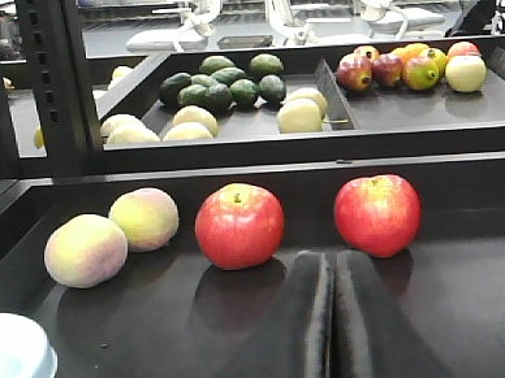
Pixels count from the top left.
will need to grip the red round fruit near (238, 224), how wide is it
around 0.096m
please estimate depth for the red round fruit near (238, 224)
around 0.680m
